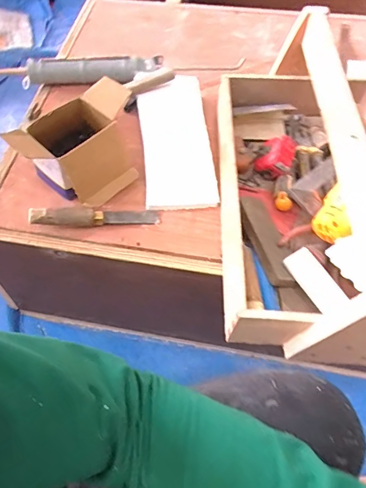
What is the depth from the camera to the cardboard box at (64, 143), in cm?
63.6
